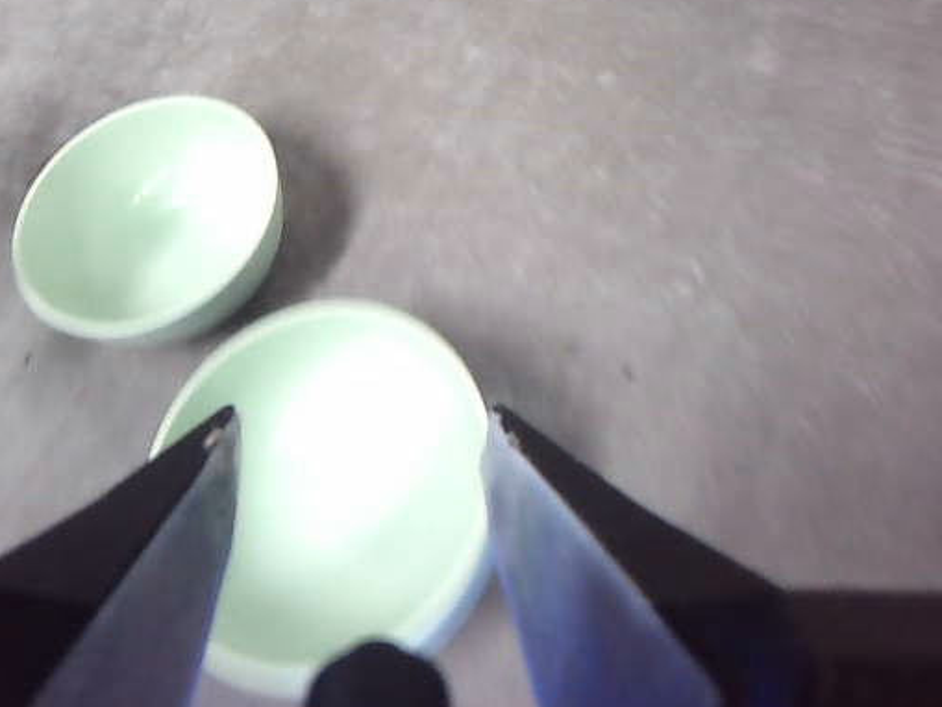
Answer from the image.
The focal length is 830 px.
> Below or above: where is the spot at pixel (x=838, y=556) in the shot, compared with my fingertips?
Below
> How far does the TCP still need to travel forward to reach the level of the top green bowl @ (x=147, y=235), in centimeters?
Roughly 31.3 centimeters
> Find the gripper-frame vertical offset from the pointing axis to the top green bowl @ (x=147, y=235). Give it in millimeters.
Down 76 millimeters
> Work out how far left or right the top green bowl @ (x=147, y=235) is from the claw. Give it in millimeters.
Left 117 millimeters
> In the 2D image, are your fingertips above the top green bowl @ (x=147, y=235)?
No
